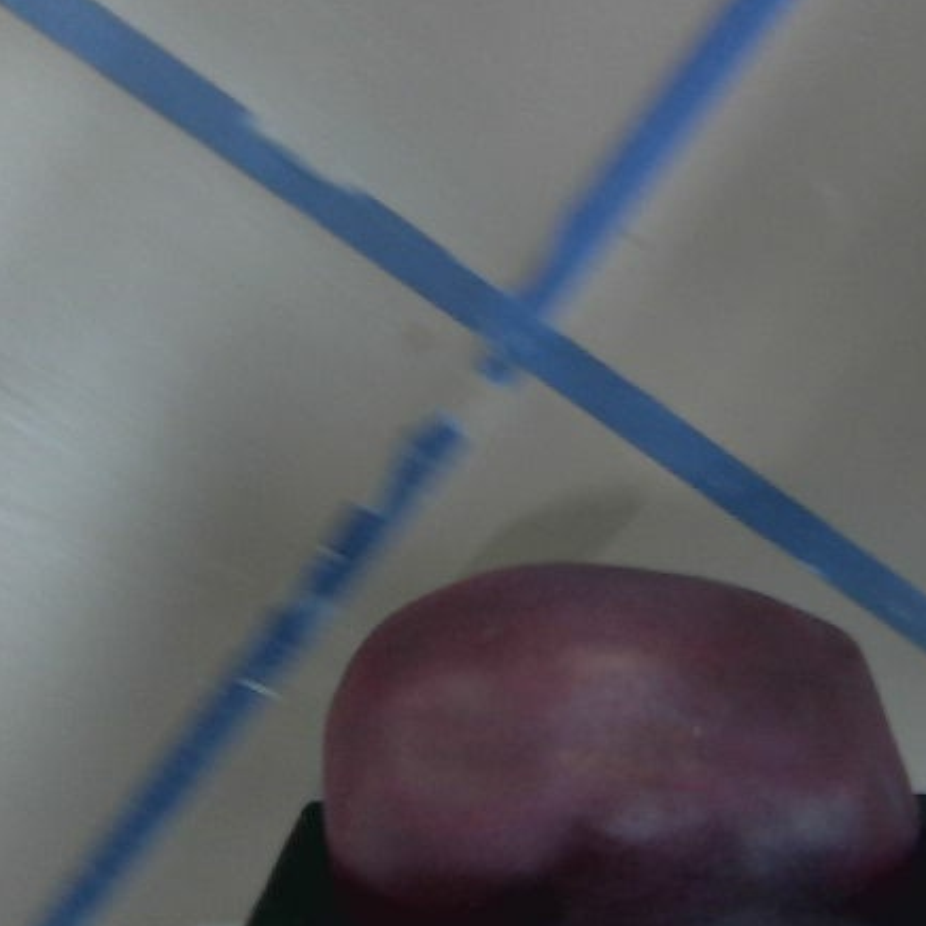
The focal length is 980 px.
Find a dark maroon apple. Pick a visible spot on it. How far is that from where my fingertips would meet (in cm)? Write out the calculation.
Where the fingertips would meet: at (619, 827), depth ≈ 16.0 cm
Dark maroon apple: at (606, 774), depth ≈ 12.5 cm
Ahead = object depth - fingertip depth = 12.5 - 16.0 = -3.5 cm
Right of the fingertips ≈ -0.4 cm
Down from the fingertips ≈ -2.0 cm
Straight-line distance = √(ahead² + right² + down²) = √((-3.5)² + (-0.4)² + (-2.0)²) = 4.1 cm
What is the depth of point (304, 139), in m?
0.18
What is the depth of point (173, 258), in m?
0.18
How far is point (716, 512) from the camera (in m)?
0.20
